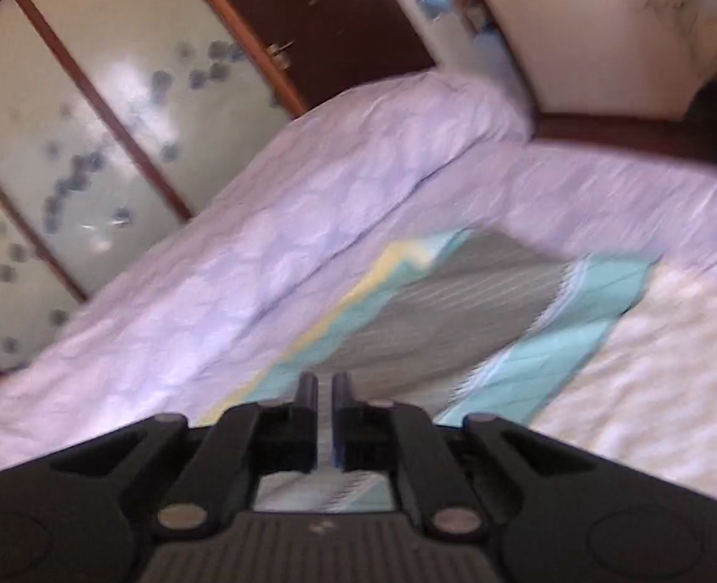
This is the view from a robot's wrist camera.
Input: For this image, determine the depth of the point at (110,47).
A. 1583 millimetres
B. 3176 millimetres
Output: A.
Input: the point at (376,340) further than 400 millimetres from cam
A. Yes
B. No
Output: A.
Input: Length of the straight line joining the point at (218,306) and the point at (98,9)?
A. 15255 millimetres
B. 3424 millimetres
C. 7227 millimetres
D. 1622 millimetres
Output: D.
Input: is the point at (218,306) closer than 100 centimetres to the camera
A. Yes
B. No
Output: A.
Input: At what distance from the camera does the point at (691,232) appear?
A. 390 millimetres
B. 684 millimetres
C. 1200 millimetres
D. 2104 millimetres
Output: A.
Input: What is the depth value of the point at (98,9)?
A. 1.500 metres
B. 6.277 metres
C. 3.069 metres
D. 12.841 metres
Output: A.
